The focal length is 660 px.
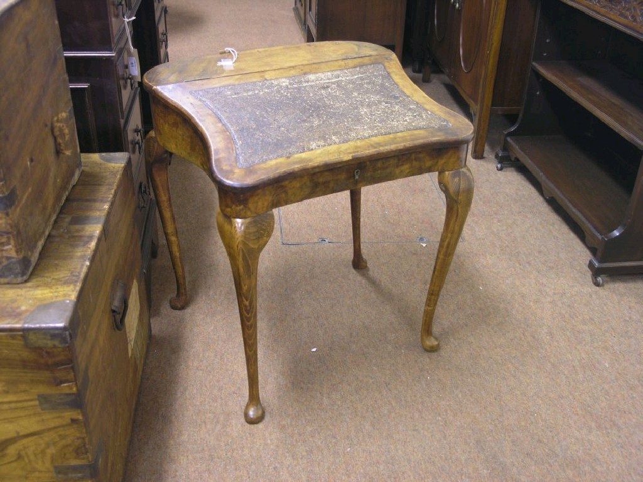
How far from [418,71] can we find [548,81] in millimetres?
1124

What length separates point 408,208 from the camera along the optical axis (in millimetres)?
2352

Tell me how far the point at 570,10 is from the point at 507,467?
1.70 meters

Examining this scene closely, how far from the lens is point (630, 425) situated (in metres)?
1.53

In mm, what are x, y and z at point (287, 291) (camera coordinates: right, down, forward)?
(-100, 148, 1929)

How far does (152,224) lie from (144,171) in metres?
0.16

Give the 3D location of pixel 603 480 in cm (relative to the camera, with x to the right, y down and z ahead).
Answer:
(60, 51, 140)

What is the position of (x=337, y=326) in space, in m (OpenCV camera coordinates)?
(0.04, 0.23, 1.81)

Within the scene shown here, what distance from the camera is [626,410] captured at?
5.16ft

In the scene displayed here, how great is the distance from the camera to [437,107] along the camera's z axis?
4.85 feet

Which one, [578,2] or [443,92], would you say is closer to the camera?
[578,2]

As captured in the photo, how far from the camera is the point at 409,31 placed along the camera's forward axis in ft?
12.2

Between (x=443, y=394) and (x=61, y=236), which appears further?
(x=443, y=394)

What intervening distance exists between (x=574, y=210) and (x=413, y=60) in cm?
171

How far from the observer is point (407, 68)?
3631 millimetres

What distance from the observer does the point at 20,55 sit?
1065 millimetres

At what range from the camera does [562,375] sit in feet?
5.46

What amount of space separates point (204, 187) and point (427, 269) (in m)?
0.93

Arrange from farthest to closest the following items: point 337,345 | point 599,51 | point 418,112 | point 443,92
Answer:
point 443,92 > point 599,51 > point 337,345 > point 418,112

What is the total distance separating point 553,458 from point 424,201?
1138mm

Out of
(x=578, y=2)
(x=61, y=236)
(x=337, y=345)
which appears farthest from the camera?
(x=578, y=2)

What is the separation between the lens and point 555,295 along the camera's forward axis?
194 cm

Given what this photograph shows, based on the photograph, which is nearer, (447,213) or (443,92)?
(447,213)
